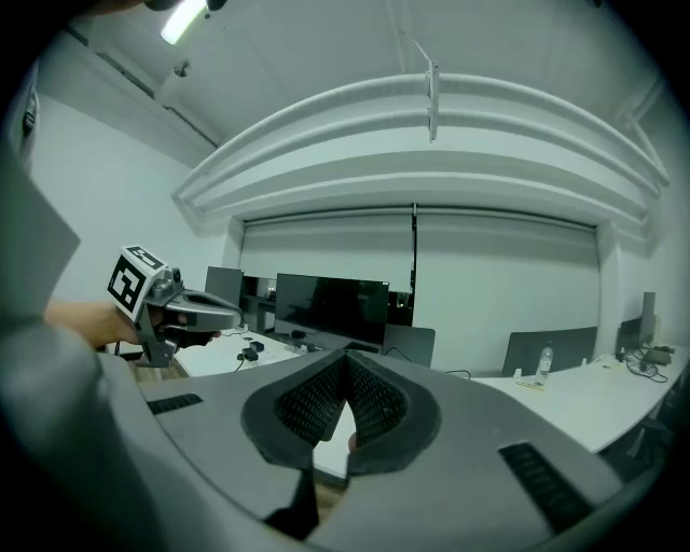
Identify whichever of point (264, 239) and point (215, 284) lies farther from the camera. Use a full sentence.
As for point (264, 239) and point (215, 284), the farther away is point (264, 239).
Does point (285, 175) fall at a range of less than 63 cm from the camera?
No.
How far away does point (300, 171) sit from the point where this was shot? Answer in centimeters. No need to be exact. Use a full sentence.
The depth of point (300, 171) is 115 cm.
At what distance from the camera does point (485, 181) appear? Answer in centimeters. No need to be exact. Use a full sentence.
Along the camera's viewing axis, point (485, 181) is 76 cm out.
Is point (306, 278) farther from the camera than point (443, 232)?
No.
